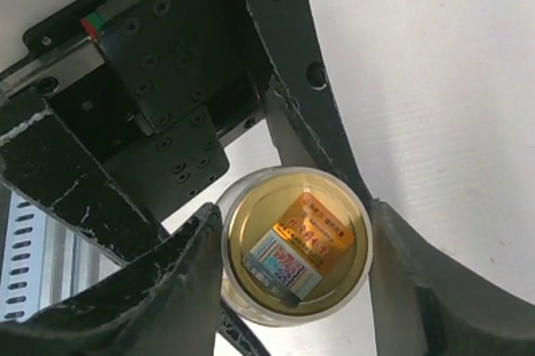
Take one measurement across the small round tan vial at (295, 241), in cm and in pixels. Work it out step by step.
True size ≈ 4.0 cm
Edge pixels: (292, 167), (299, 324)
Size in the image = √((299 - 292)² + (324 - 167)²) = 157 px
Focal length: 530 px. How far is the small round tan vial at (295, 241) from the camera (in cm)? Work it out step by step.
Distance = focal length · true size / size in the image = 530 · 4.0 / 157 = 13.5 cm
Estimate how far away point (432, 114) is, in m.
0.350
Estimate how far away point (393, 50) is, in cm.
37.6
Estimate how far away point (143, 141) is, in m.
0.181
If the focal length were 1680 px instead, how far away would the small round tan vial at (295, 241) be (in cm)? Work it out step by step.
Distance = focal length · true size / size in the image = 1680 · 4.0 / 157 = 42.8 cm
